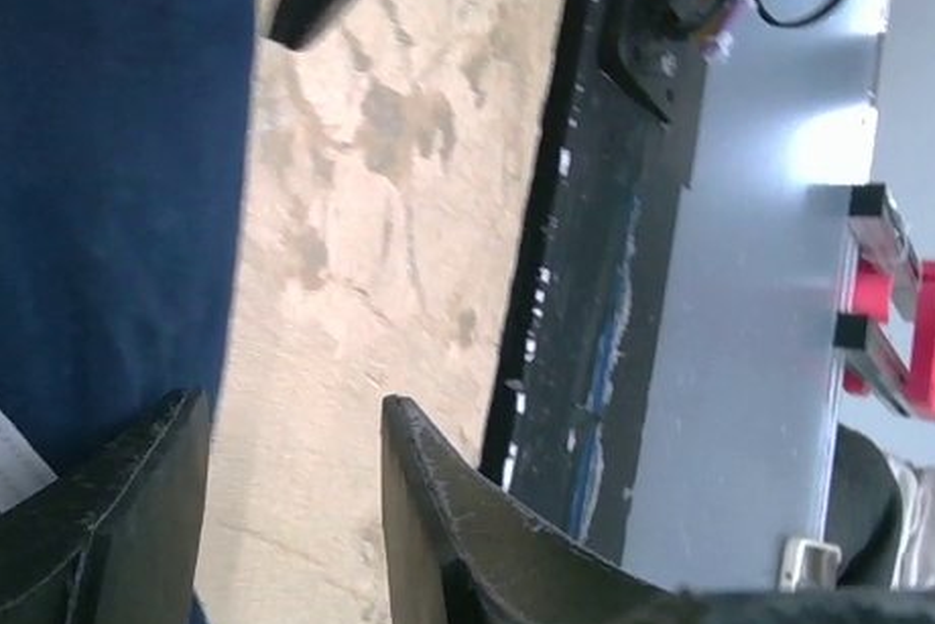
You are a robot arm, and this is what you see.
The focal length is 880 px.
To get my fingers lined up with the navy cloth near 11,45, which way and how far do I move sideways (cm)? left 4.2 centimeters
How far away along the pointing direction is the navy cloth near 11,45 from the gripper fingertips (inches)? 1.3 inches
